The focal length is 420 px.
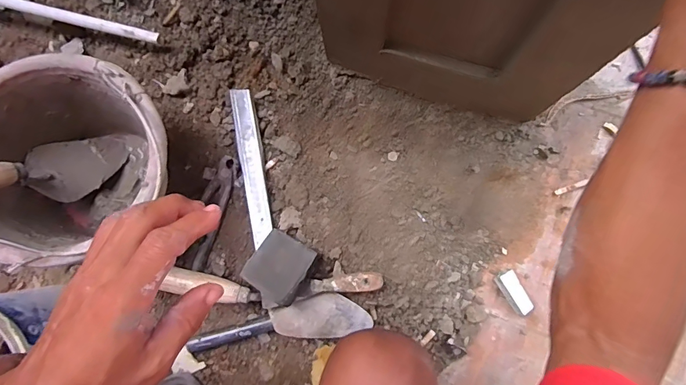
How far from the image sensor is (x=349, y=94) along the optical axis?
2.308 feet

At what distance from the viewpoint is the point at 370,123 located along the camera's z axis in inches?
27.61

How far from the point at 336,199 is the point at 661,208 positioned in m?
0.413

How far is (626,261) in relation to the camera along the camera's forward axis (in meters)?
0.282

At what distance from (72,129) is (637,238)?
2.242 ft

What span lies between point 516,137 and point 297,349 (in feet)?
1.629

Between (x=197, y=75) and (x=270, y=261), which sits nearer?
(x=270, y=261)

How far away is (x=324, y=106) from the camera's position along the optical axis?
69.5 centimetres

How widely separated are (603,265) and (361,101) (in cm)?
48.4

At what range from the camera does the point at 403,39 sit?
58.4 cm

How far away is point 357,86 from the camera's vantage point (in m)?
0.708

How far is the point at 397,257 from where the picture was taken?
0.620 m

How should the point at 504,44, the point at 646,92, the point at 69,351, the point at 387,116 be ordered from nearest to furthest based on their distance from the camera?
1. the point at 69,351
2. the point at 646,92
3. the point at 504,44
4. the point at 387,116

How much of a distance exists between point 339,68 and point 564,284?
19.86 inches

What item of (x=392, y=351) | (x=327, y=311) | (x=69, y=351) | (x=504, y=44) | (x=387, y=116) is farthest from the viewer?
(x=387, y=116)

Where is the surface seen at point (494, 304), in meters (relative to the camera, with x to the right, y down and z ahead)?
(0.244, 0.180, 0.670)

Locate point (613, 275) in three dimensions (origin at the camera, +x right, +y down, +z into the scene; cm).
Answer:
(18.6, 5.7, 28.7)

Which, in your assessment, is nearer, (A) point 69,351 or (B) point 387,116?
(A) point 69,351

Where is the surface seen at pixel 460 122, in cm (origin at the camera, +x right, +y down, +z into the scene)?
(20.0, -11.9, 70.7)

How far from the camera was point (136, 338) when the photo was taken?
9.15 inches

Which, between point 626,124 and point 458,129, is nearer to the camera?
point 626,124

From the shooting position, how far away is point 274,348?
624 millimetres

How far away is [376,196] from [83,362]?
19.02 inches
